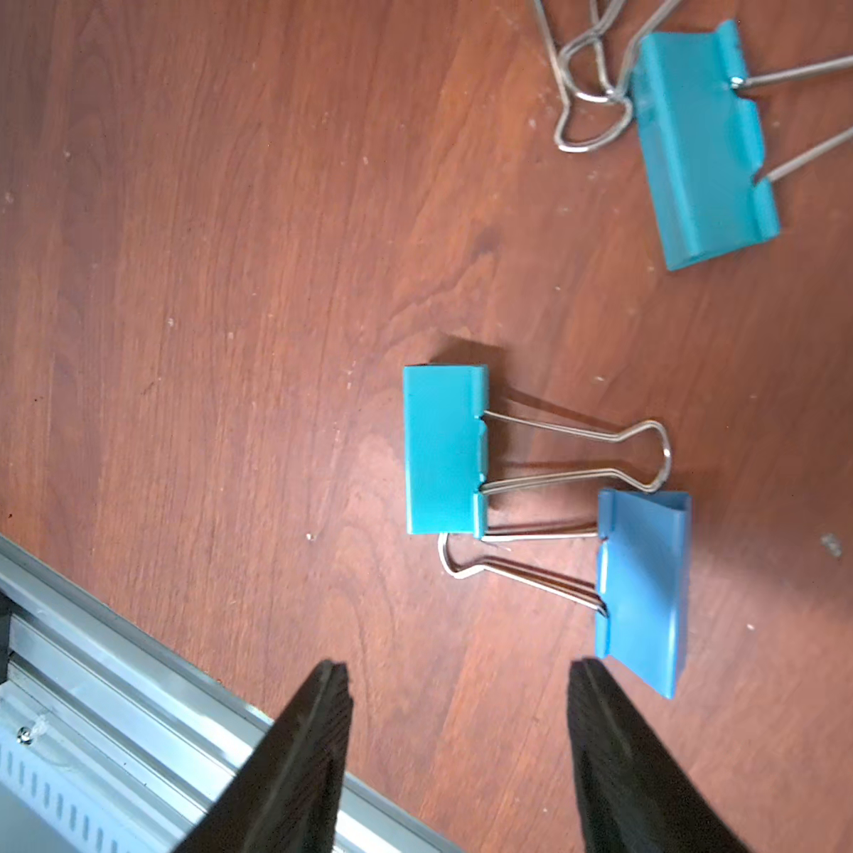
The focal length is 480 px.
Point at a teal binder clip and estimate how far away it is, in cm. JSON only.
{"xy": [448, 490], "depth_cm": 14.9}
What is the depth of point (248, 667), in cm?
21.1
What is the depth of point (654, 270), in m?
0.14
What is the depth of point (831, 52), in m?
0.12
